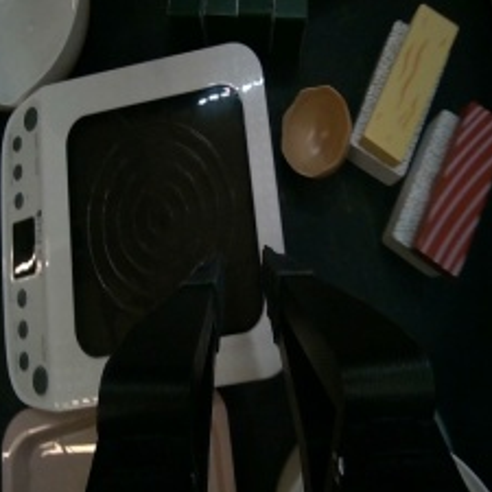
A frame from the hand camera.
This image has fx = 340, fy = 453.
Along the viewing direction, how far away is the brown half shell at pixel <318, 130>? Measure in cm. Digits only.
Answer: 23.6
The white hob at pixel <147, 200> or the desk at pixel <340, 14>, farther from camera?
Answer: desk
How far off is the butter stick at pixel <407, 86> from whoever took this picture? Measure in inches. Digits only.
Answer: 8.6
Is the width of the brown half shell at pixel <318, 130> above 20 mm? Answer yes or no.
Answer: yes
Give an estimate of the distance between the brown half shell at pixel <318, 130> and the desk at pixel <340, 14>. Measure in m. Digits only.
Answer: 0.083
